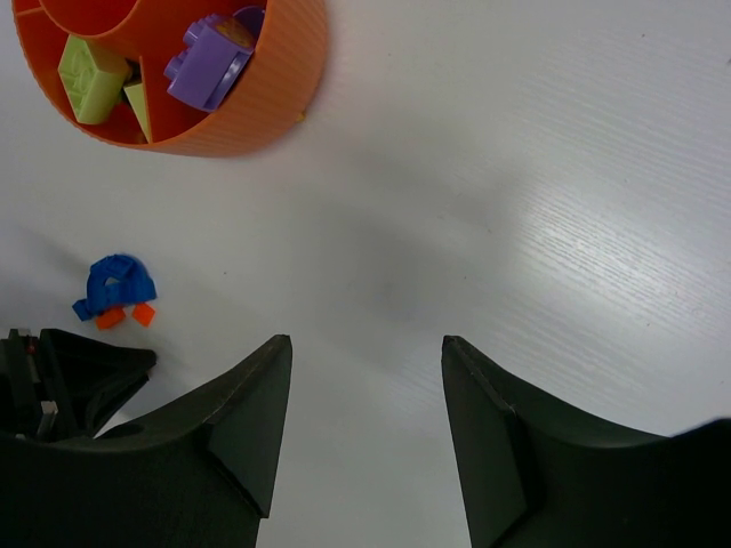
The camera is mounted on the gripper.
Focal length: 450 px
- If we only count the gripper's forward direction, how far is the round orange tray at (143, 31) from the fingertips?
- 132mm.
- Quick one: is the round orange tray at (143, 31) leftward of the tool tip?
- Yes.
